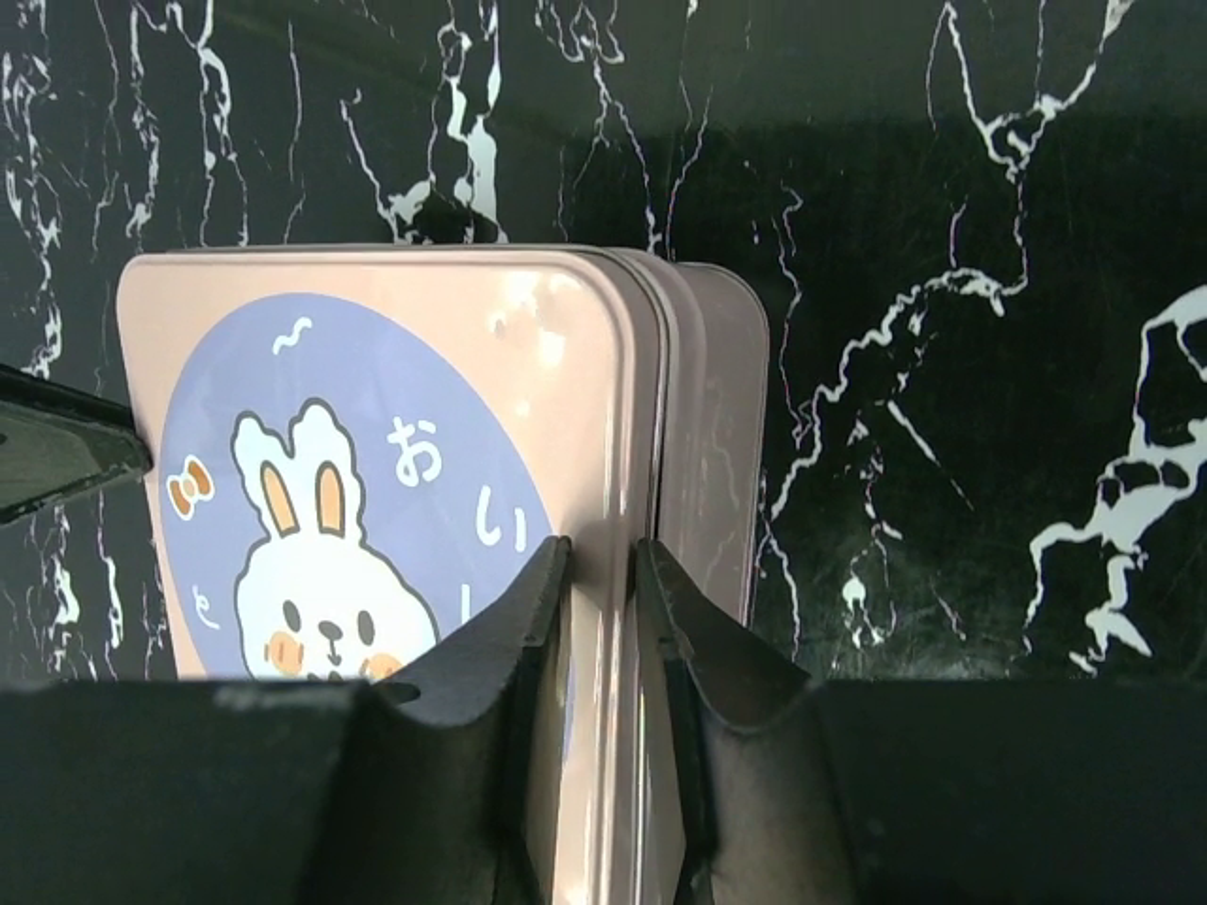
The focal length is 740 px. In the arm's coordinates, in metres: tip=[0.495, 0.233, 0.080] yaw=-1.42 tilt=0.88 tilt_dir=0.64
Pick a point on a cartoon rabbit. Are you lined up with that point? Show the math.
Cartoon rabbit: at (325, 608)
Going straight down, the gripper lands at: (602, 556)
Error right in the picture ≈ -0.091 m
Error up in the picture ≈ -0.026 m
Picture right, in the arm's axes = (cos(yaw), sin(yaw)) = (cos(-1.42), sin(-1.42)) = (0.150, -0.989)
Picture up, in the arm's axes = (-sin(yaw), cos(yaw)) = (0.989, 0.150)
Move = error right * picture right + error up * picture up = -0.091 * (0.150, -0.989) + (-0.026) * (0.989, 0.150) = (-0.039, 0.086) m
New position = tip + move = (0.495, 0.233) + (-0.039, 0.086) = (0.456, 0.319) m
Length of the move = sqrt((-0.039)^2 + 0.086^2) = 0.094 m
Lined up (within 0.02 m)? 0.094 >= 0.02, so no
